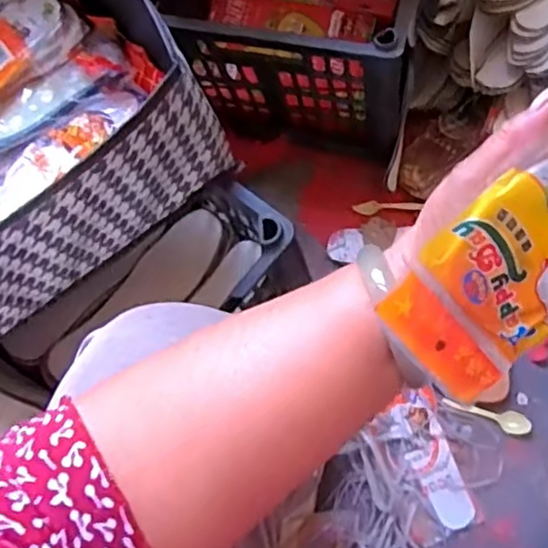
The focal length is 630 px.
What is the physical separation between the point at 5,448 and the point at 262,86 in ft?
1.927

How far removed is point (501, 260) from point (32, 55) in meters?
0.545

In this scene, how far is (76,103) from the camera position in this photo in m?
0.637

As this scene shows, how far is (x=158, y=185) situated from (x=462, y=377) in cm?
33.6

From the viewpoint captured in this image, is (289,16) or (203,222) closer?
(203,222)

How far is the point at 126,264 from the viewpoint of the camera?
72.4 cm

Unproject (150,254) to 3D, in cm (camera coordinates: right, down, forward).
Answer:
(-13.0, -2.6, 72.8)

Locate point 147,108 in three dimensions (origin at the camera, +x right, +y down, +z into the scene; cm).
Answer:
(-8.5, -11.5, 44.2)

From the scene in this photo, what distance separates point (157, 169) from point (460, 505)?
0.525m

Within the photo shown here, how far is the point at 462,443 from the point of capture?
773 mm

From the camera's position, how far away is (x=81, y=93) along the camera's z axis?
0.638 metres

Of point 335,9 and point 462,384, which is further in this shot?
point 335,9

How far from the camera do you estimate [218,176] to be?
0.602m

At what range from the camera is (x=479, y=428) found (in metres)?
0.775

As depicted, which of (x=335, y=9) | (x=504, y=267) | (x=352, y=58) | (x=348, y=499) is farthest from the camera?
(x=335, y=9)

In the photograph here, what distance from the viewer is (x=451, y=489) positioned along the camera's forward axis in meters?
0.758

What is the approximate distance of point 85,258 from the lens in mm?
573

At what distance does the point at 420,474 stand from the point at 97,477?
1.826 feet

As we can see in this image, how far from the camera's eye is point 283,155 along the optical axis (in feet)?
2.897

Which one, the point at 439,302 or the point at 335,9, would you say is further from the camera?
the point at 335,9

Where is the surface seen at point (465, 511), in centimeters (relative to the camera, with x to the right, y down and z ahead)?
(22.5, 27.1, 75.3)

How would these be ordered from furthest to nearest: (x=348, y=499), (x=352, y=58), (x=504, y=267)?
(x=348, y=499)
(x=352, y=58)
(x=504, y=267)

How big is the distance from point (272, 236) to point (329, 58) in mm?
250
